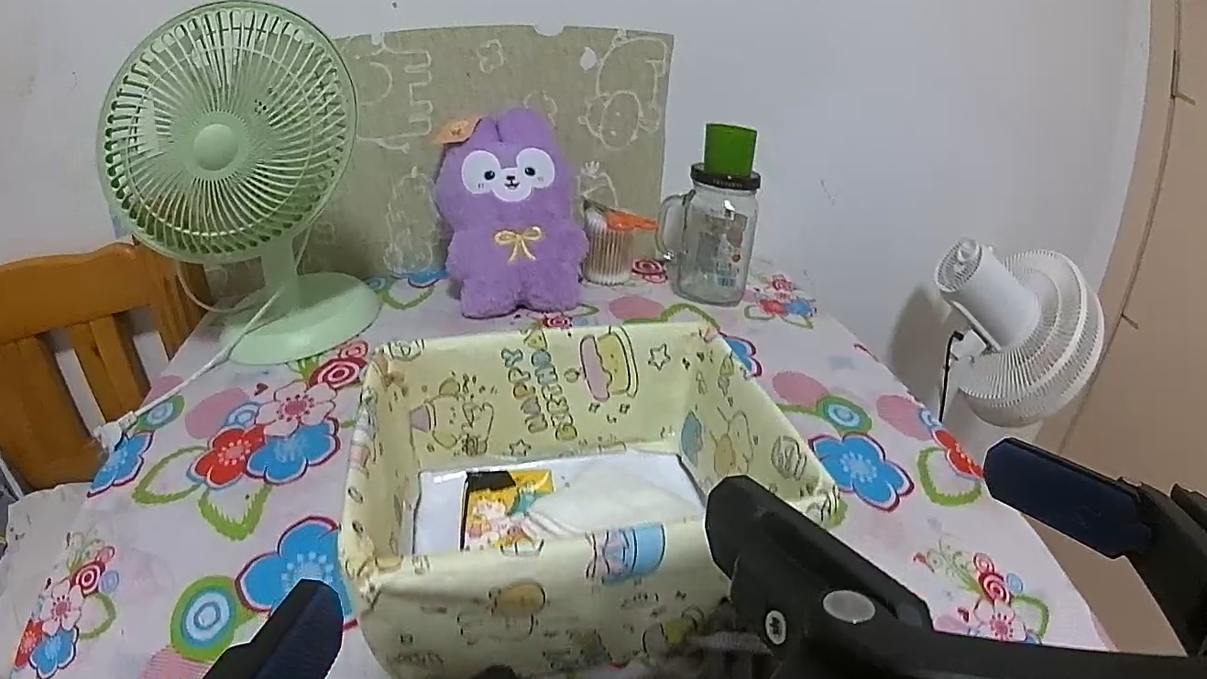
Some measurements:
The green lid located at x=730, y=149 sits 19.0 inches from the camera.
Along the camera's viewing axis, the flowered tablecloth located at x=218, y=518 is 12.2 inches out.
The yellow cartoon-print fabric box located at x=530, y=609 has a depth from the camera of 7.8 inches.
